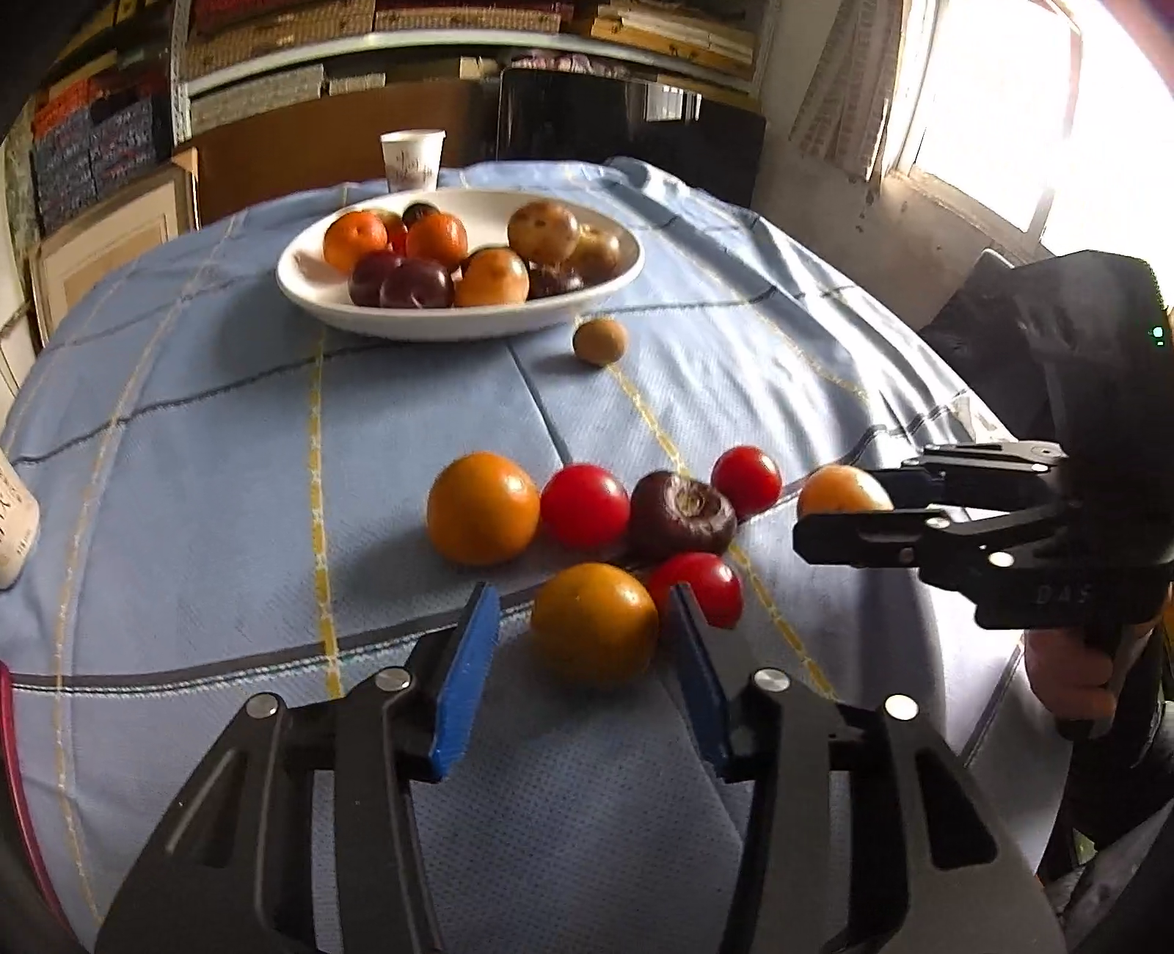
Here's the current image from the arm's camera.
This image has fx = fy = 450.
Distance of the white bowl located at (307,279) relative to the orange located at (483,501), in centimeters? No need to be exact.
Best guess: 24 cm.
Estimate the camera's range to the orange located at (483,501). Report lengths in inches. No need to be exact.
It's roughly 5 in from the lens.
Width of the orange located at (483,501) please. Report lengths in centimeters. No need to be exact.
I'd say 4 cm.
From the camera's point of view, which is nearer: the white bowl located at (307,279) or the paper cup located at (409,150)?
The white bowl is nearer.
